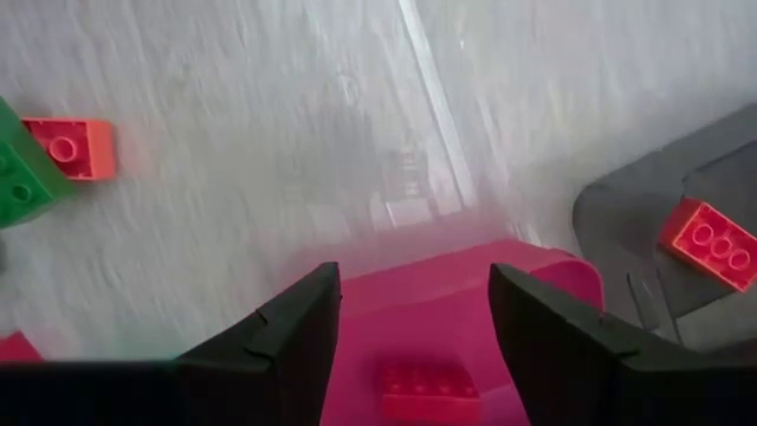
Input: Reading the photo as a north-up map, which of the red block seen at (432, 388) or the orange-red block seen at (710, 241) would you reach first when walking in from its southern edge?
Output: the red block
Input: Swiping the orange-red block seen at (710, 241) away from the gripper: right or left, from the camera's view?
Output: right
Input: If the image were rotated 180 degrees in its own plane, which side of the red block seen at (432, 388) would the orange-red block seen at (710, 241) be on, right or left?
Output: left
